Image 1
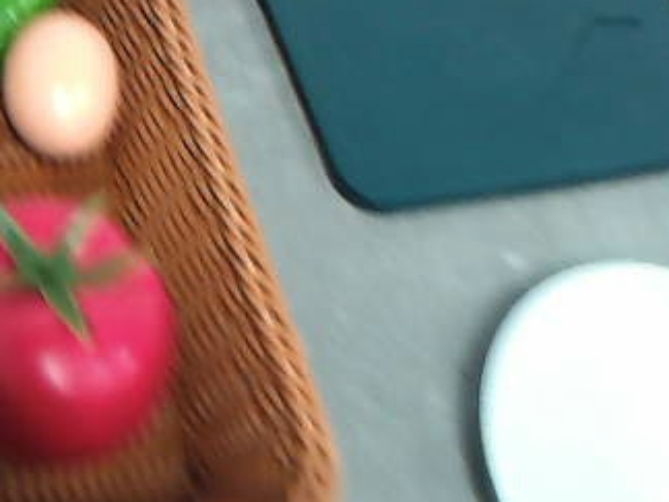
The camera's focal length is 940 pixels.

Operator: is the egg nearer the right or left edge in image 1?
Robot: Left.
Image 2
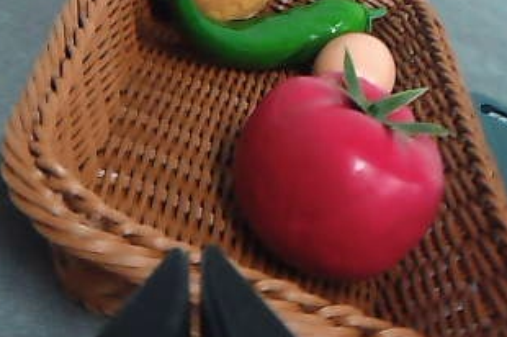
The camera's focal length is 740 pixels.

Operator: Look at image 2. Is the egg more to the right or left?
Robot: Right.
